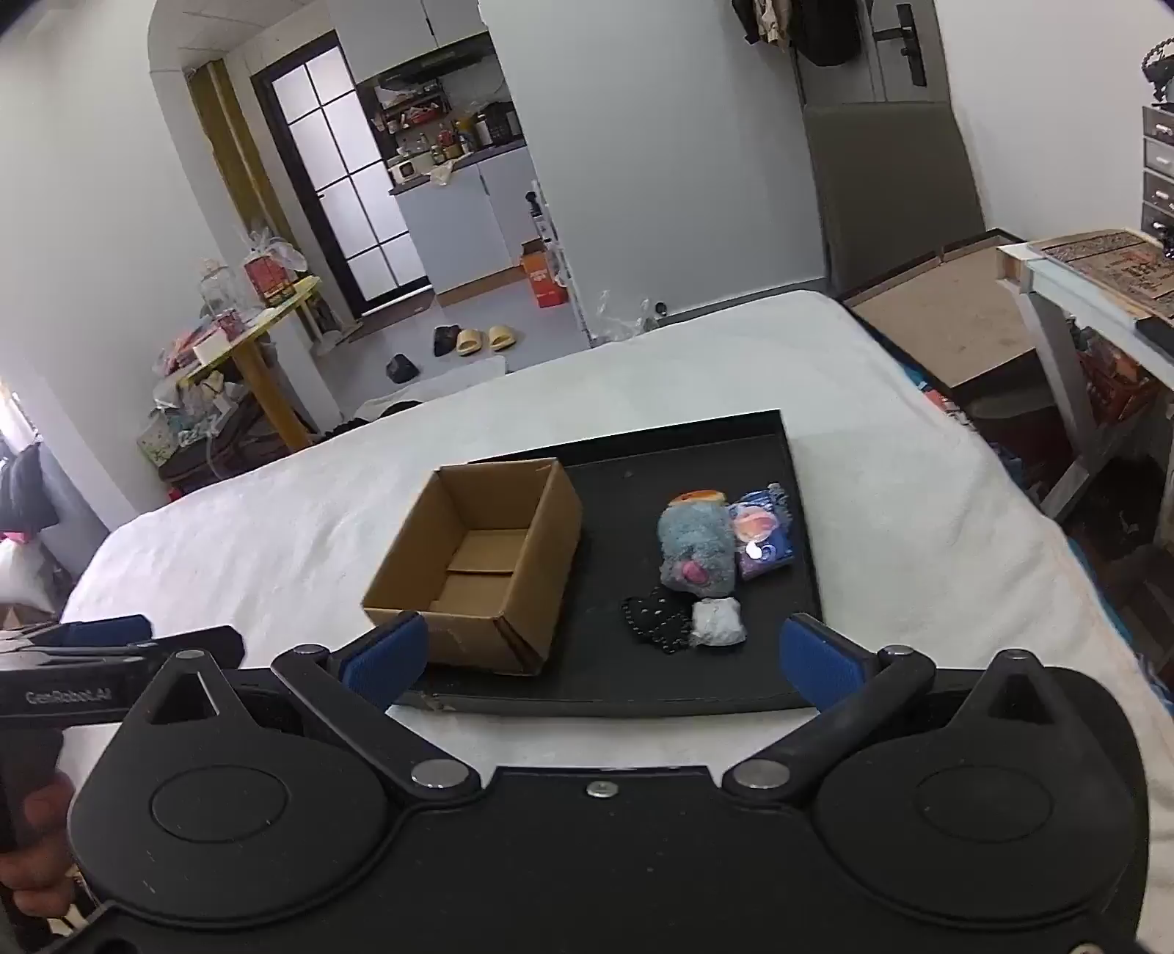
[request] After setting the jaws for the cardboard box at (478, 558) and then reaching for the grey plush toy, is the jaw gap too narrow or too wide?
[reply] too wide
[request] At the same range, which of the cardboard box at (478, 558) or the grey plush toy would return more points to a depth camera?
[reply] the cardboard box
